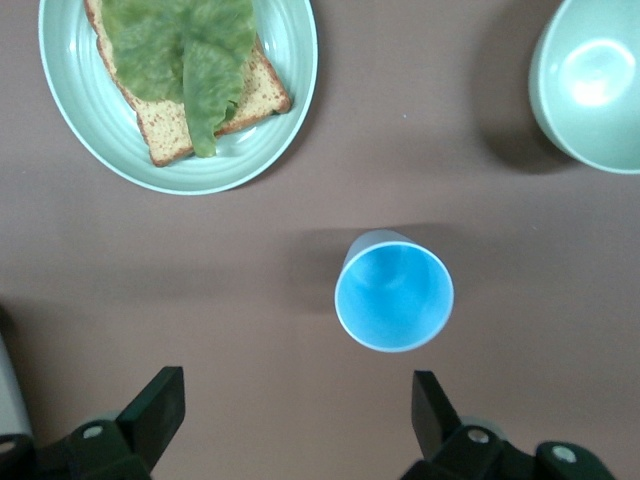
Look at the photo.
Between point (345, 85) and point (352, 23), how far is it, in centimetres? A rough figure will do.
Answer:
4 centimeters
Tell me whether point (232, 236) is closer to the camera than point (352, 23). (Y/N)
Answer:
N
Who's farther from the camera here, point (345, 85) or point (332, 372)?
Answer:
point (332, 372)
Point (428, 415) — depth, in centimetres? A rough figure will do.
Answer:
13 centimeters
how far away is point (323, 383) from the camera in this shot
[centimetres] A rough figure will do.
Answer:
37 centimeters
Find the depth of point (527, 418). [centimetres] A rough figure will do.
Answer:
37 centimeters
